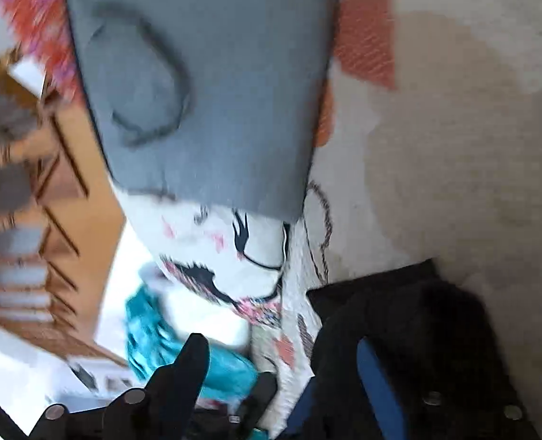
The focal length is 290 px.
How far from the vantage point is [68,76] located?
0.910ft

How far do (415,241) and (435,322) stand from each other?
0.154 ft

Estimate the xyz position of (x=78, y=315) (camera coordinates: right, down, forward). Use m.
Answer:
(-0.979, 0.439, 1.187)

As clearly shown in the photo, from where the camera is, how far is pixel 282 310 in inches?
21.15

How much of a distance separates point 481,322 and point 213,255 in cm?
41.7

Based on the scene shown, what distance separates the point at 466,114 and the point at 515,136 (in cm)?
2.3

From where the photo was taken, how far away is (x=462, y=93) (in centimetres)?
8.2

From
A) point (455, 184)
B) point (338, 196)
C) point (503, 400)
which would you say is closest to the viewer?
point (503, 400)

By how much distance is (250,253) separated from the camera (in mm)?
433

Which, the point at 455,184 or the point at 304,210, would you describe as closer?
the point at 455,184

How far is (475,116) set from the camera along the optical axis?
0.256 ft

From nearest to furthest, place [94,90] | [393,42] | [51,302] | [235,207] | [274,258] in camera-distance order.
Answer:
[393,42] → [94,90] → [235,207] → [274,258] → [51,302]

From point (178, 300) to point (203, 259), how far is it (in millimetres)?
417

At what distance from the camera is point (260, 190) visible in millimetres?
338

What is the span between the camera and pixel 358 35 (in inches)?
5.81

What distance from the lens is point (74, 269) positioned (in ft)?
2.86

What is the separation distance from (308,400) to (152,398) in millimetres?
167

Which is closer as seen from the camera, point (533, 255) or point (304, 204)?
point (533, 255)

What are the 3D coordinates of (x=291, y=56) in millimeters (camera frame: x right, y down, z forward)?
(15, -131, 207)

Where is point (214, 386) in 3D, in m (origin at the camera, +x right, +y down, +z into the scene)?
(-0.175, 0.490, 0.763)

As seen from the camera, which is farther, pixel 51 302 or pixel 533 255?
pixel 51 302

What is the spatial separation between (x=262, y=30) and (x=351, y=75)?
0.279 feet

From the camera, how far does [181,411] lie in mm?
75
